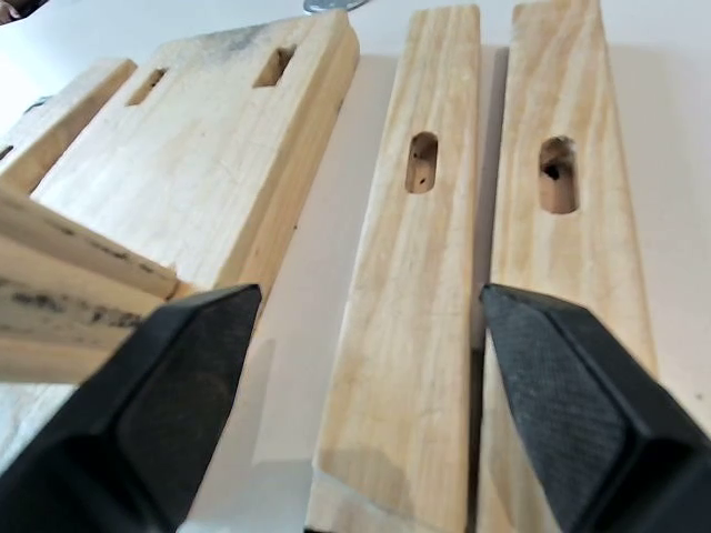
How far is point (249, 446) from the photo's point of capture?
0.345ft

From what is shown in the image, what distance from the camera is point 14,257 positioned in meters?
0.067

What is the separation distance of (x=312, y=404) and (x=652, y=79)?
18.7cm

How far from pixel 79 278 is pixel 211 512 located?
2.92 inches

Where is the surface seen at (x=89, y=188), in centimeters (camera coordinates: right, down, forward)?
(-12.7, -4.4, 15.7)

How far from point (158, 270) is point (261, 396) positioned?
52mm

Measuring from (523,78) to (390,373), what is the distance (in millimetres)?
121

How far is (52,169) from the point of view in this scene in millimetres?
176

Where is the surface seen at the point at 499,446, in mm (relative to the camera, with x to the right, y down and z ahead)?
(32, 38, 78)

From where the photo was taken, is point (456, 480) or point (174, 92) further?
point (174, 92)

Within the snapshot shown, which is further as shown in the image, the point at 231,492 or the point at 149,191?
the point at 149,191

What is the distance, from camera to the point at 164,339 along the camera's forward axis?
0.061 metres

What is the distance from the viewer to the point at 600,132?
109 mm

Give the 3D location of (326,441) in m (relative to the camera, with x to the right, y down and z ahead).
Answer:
(-0.009, 0.040, 0.086)

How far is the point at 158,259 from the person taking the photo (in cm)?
12.3

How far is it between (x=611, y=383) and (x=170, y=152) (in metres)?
0.180

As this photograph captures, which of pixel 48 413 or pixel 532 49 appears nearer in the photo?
pixel 48 413

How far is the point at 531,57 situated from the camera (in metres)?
0.132

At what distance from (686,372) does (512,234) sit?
5.6cm

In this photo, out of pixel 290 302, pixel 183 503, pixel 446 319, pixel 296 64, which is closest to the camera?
pixel 183 503

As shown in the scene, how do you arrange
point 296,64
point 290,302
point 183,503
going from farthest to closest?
point 296,64, point 290,302, point 183,503

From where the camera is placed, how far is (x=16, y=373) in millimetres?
72

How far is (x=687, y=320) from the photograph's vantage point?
0.305 feet
